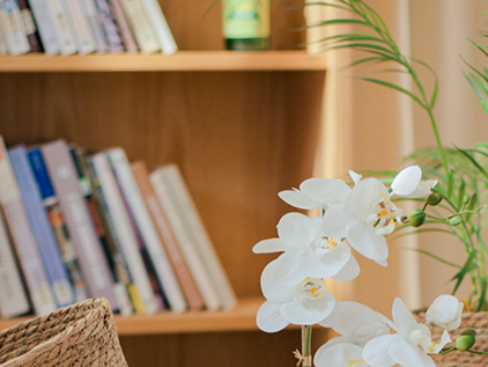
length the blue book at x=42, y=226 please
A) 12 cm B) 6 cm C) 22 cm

C

